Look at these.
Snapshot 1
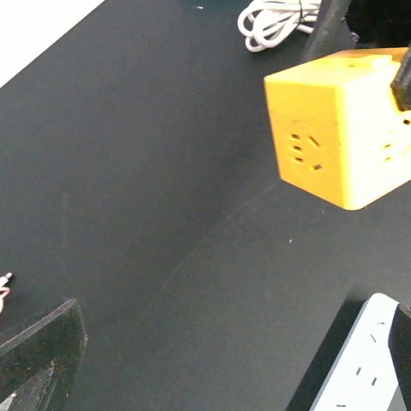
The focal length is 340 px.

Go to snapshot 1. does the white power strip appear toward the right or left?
Right
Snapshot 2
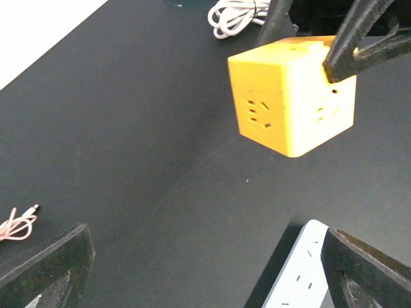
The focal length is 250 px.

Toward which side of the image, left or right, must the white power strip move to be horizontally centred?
Left
